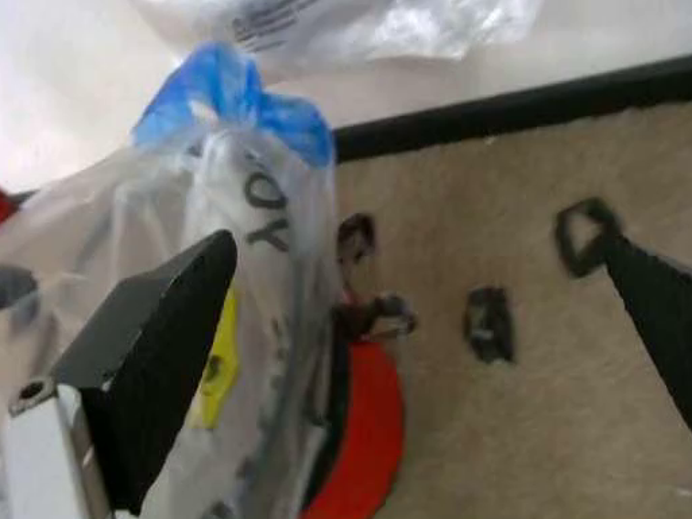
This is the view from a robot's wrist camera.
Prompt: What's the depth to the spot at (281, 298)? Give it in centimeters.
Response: 27.3

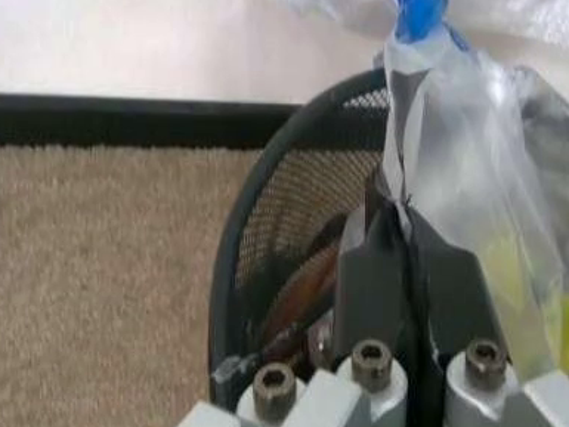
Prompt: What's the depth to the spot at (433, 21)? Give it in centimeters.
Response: 24.6

